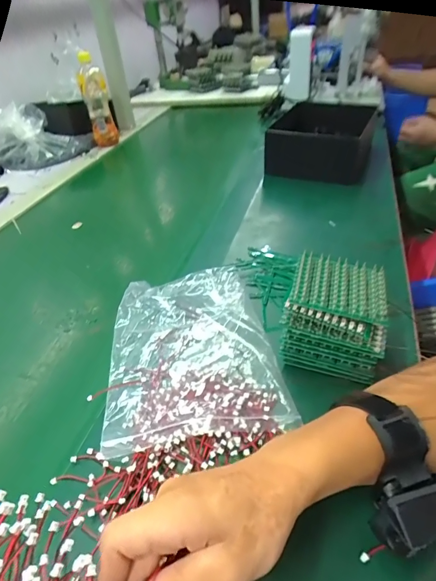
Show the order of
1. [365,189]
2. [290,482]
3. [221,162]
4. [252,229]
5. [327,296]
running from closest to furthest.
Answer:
[290,482] → [327,296] → [252,229] → [365,189] → [221,162]

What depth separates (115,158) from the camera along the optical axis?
105.0 cm

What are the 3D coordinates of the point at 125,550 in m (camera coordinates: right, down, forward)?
(-0.050, 0.140, 0.203)

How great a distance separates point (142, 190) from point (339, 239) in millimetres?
599

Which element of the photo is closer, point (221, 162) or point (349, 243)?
point (349, 243)

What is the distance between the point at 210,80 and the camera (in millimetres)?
1365

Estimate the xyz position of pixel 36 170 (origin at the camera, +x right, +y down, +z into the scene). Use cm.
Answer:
(-46.0, -30.5, 95.6)

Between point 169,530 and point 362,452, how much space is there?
0.134 meters

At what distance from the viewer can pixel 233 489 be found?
0.222 meters

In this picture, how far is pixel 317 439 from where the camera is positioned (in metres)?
0.260

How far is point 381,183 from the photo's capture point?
0.883 meters

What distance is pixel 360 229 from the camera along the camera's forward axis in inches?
40.18

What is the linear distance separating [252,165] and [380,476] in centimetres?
71.9

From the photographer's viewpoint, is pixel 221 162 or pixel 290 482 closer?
pixel 290 482

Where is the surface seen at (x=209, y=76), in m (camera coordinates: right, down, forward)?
(-0.030, -0.765, 1.349)

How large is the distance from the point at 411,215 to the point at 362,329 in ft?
3.262

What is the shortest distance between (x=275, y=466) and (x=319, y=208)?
31.16 inches

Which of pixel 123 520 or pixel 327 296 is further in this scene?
pixel 327 296

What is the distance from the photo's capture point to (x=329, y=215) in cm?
96.3

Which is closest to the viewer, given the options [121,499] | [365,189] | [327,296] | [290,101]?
[121,499]

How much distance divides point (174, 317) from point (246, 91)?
1151 millimetres

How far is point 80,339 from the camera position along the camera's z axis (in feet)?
1.503

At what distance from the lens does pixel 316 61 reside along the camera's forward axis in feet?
3.815
